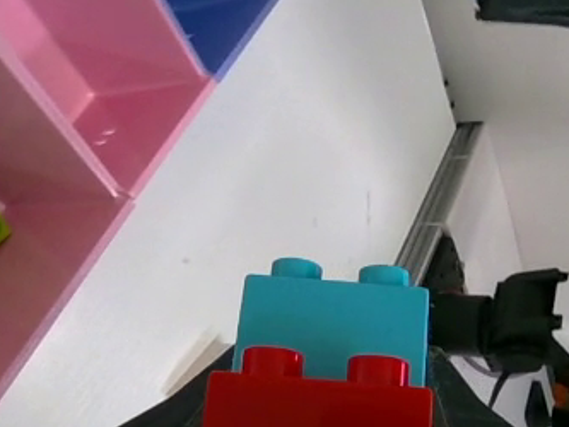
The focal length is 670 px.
proximity winner pixel (52, 207) vs the short teal brick at (330, 318) = the short teal brick at (330, 318)
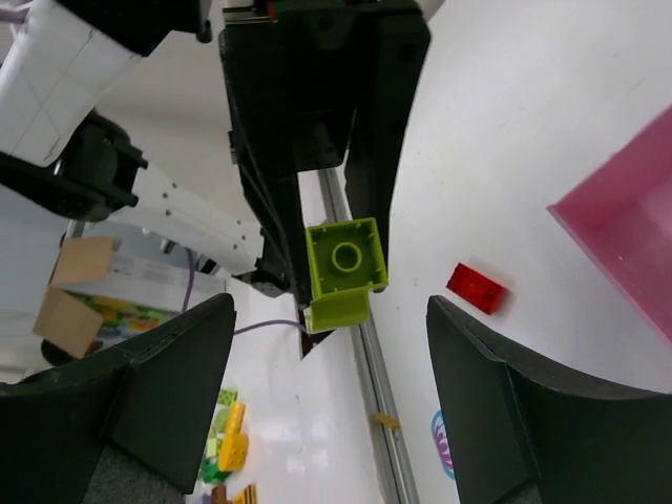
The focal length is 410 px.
proximity winner the red lego at (475, 289) vs pixel (515, 66) = the red lego at (475, 289)
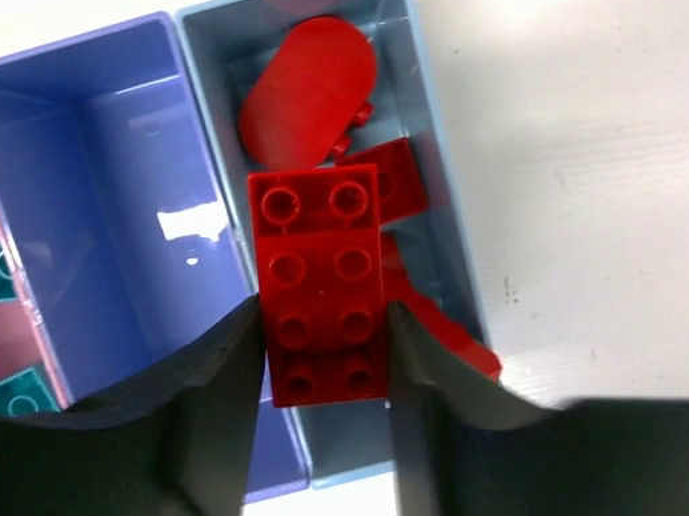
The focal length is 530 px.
proximity winner pixel (236, 130) vs pixel (387, 318) = pixel (387, 318)
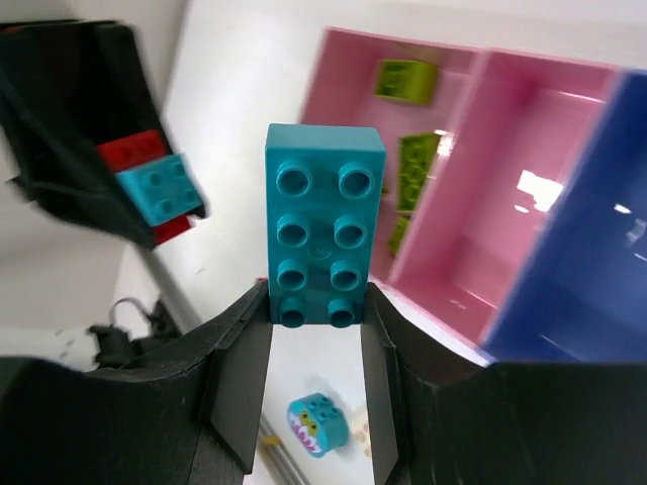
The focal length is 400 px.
proximity winner pixel (235, 187) vs the long teal brick at (324, 202) = the long teal brick at (324, 202)
